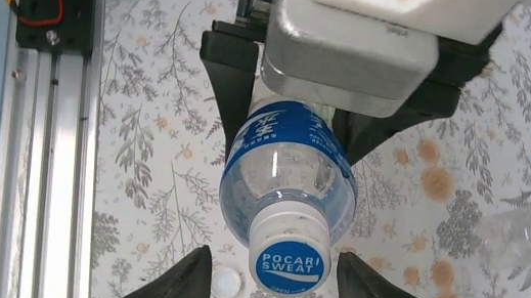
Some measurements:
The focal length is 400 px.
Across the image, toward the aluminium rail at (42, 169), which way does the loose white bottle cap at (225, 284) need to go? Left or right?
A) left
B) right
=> A
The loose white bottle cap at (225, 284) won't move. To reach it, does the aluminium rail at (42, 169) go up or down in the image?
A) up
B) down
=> B
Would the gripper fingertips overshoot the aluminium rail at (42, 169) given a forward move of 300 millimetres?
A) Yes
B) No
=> A
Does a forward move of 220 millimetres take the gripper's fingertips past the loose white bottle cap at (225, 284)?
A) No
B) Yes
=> B
